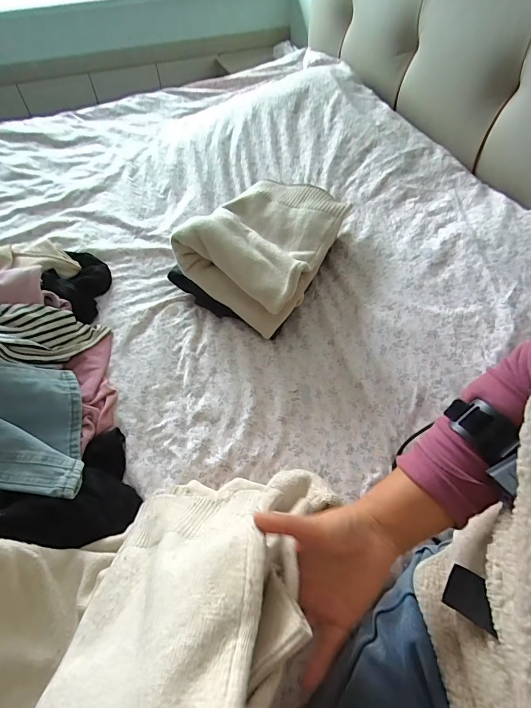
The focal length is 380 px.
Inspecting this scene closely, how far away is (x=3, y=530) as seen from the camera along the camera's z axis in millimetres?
431

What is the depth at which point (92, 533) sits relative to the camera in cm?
45.8

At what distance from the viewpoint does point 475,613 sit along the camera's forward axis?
285 millimetres

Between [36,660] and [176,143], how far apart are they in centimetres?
112.9

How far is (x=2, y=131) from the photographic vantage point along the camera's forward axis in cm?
115.7

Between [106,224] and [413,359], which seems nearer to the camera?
[413,359]

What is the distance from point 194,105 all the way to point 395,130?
2.271 feet

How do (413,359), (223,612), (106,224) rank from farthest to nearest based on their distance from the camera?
(106,224)
(413,359)
(223,612)

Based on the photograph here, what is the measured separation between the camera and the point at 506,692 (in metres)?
0.256

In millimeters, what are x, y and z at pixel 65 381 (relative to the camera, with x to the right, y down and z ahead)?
(-298, 41, 567)

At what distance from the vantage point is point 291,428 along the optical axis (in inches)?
21.88

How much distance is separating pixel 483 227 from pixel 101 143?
41.37 inches

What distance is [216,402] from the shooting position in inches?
22.91

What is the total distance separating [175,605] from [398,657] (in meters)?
0.207

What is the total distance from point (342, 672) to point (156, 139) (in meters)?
1.269

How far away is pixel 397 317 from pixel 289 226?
0.261m

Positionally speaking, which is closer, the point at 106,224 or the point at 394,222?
the point at 394,222

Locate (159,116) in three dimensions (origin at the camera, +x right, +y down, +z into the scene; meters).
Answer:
(-0.341, -0.762, 1.213)

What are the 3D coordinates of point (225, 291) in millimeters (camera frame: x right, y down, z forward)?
(-68, -107, 647)

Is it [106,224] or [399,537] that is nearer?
[399,537]

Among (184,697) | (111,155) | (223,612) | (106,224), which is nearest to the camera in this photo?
(184,697)

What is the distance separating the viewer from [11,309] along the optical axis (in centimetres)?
59.6

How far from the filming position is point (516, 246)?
24.36 inches
